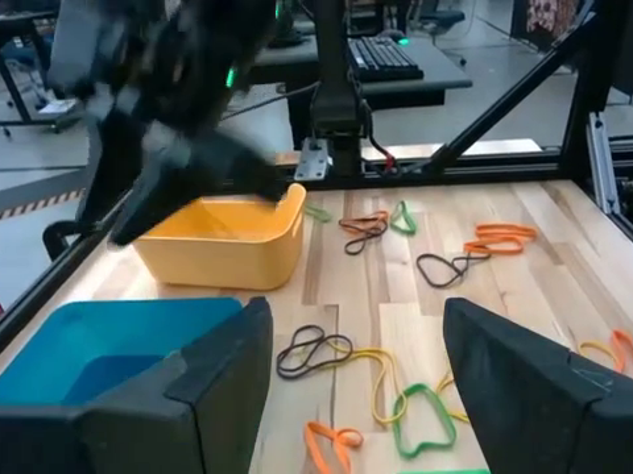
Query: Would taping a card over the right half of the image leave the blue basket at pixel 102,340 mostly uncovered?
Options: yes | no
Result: yes
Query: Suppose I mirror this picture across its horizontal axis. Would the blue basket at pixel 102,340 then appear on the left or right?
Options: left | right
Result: left
